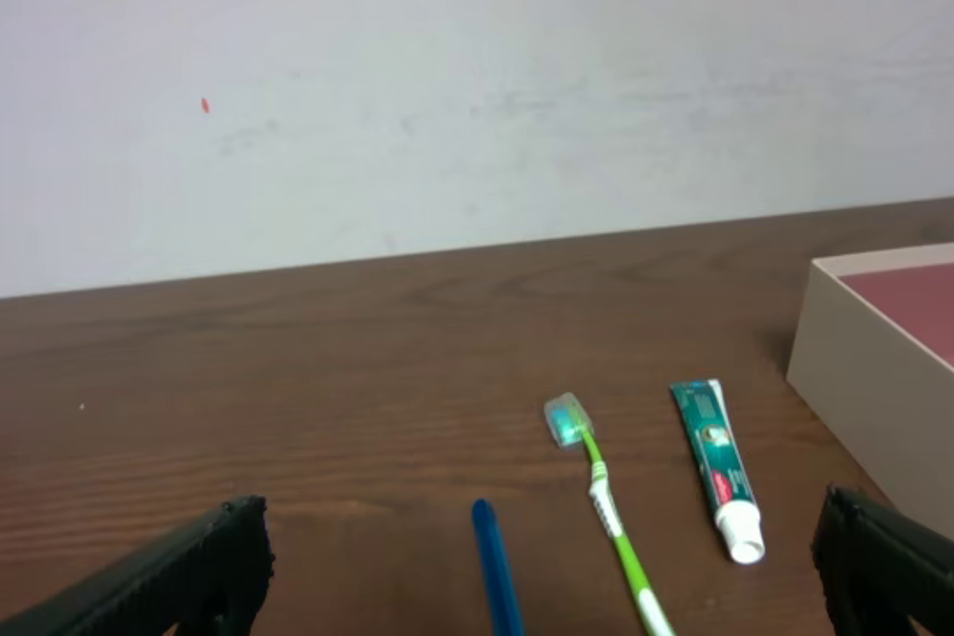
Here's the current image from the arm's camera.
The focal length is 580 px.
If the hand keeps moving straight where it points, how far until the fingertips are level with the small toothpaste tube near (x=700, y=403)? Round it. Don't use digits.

twenty-three centimetres

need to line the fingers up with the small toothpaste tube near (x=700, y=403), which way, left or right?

right

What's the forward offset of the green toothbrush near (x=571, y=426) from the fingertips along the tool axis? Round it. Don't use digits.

twenty-two centimetres

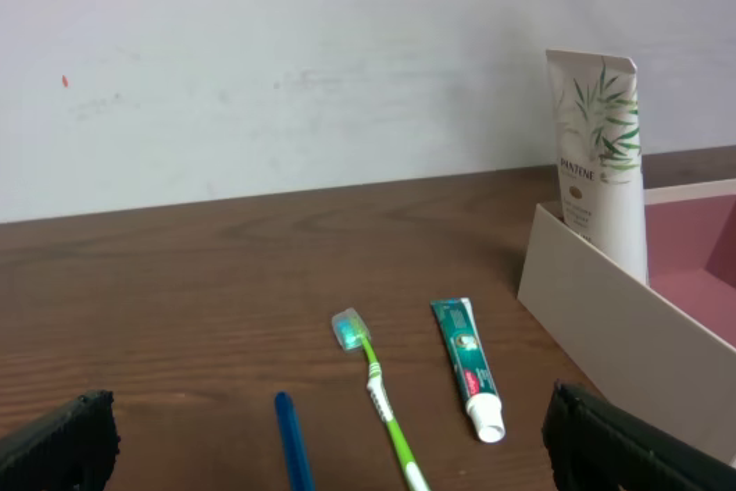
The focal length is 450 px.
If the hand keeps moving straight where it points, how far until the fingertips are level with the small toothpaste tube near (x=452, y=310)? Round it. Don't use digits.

twenty-four centimetres

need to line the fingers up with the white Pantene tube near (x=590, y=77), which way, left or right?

right

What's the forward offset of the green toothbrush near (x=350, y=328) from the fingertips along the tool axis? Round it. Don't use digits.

twenty-three centimetres

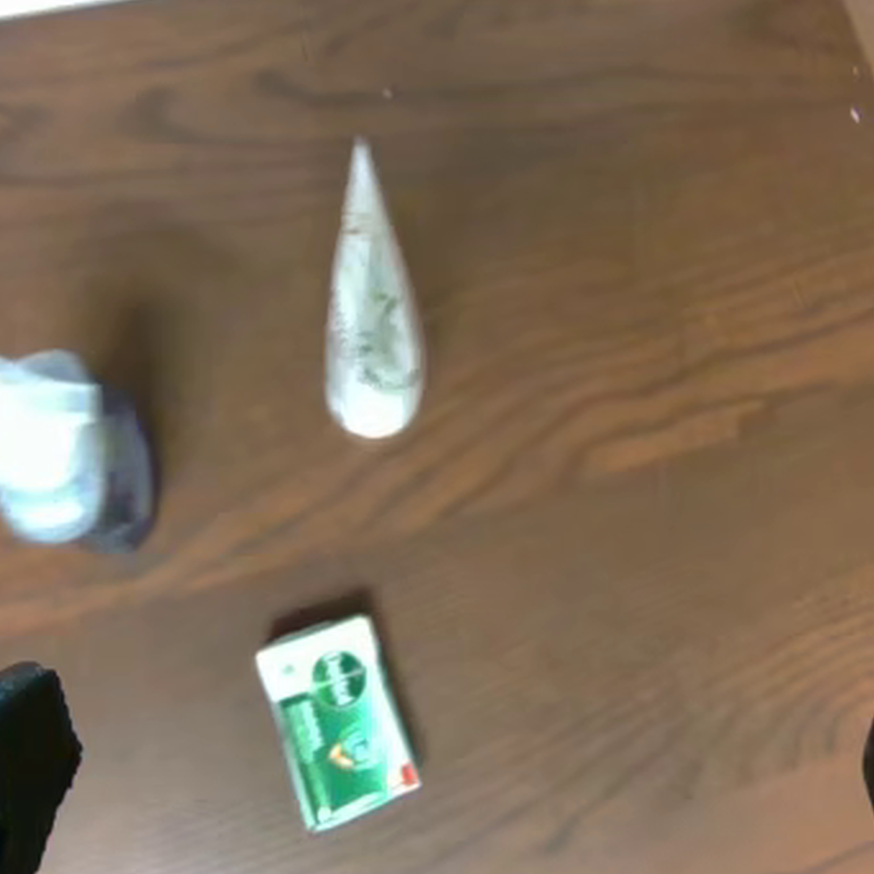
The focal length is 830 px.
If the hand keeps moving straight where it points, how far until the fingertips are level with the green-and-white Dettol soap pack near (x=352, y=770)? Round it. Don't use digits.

twenty-two centimetres

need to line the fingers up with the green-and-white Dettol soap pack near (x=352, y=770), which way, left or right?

left

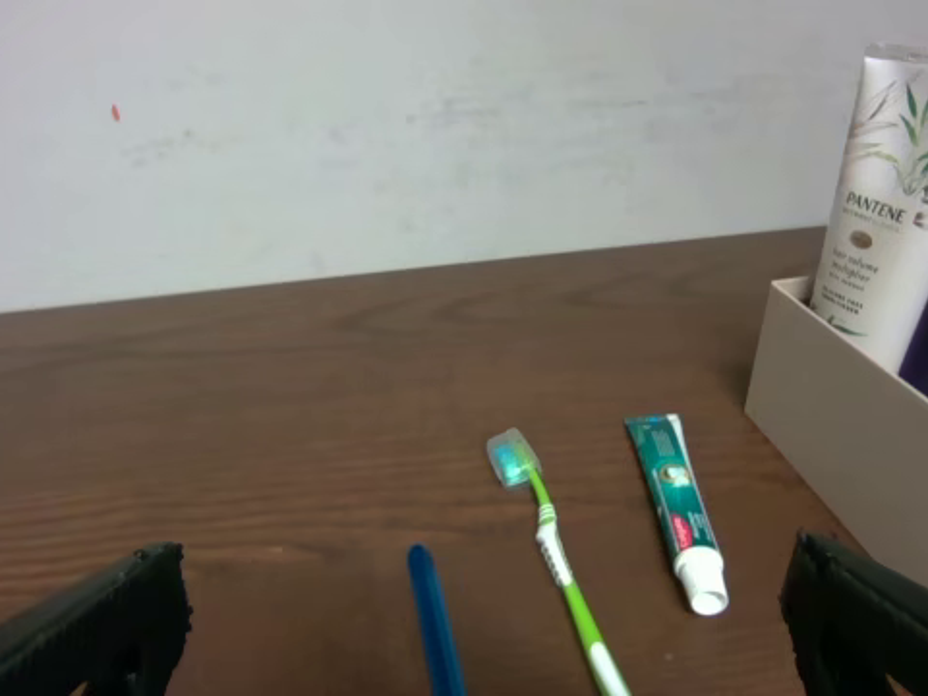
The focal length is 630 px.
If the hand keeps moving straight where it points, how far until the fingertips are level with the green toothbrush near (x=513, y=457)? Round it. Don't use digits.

twenty-three centimetres

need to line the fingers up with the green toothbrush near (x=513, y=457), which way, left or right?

right

